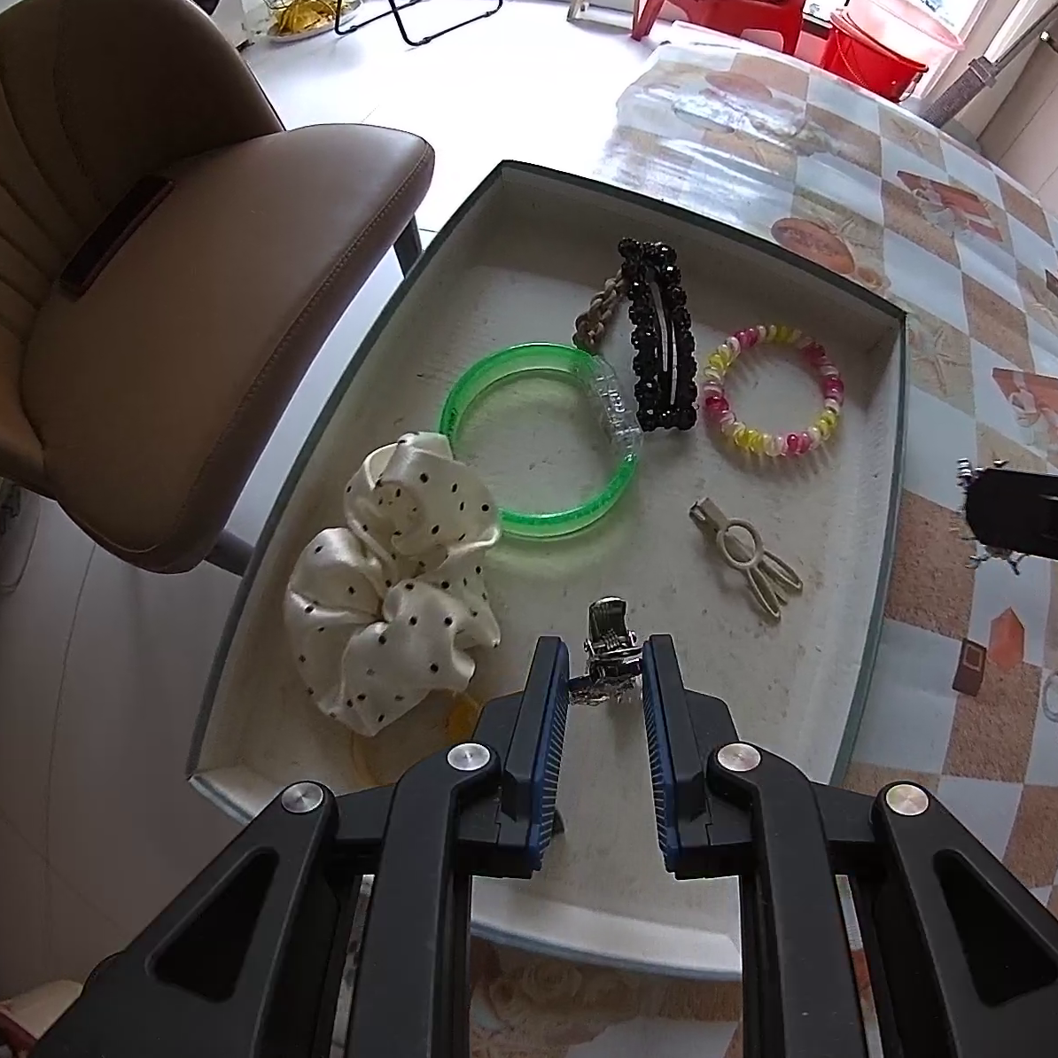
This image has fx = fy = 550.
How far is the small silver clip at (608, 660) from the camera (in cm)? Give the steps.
Actual size: about 2.6 cm
Opposite edges: (598, 702), (624, 603)
Size in pixels = sqrt((624 - 598)^2 + (702 - 603)^2) = 102 px
Distance from the camera = focal length * actual size / size in pixels = 550 * 2.6 / 102 = 14.0 cm
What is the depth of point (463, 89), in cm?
109.3
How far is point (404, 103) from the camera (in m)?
1.058
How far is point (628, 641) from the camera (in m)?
0.132
